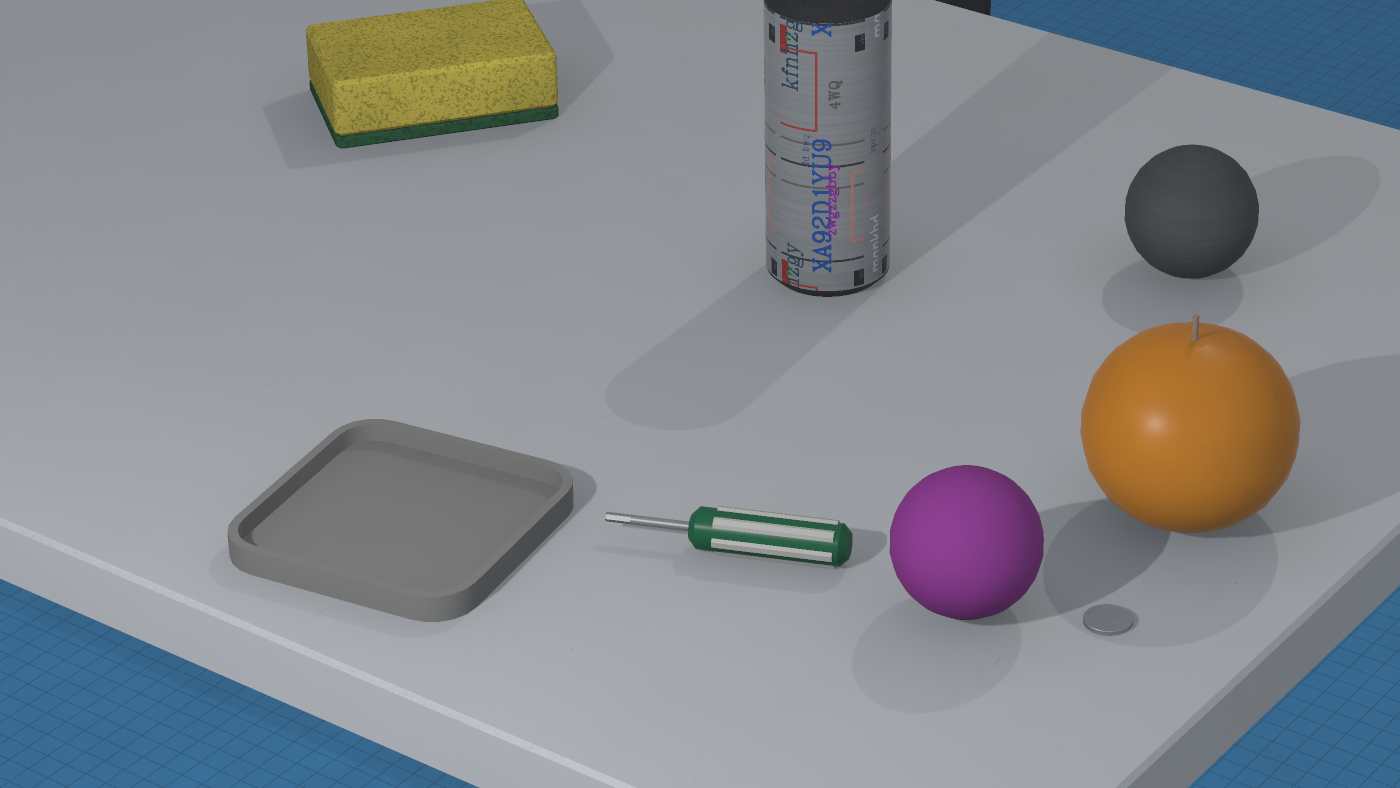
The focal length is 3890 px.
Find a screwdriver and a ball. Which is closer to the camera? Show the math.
Screwdriver: pixel (758, 534), depth ≈ 146.4 cm
Ball: pixel (1191, 211), depth ≈ 162.4 cm
Compare the depths: 146.4 < 162.4
Closer: screwdriver
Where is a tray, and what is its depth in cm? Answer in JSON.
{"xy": [401, 519], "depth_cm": 149.8}
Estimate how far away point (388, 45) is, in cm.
179.8
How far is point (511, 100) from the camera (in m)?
1.79
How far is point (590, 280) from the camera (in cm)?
166.8
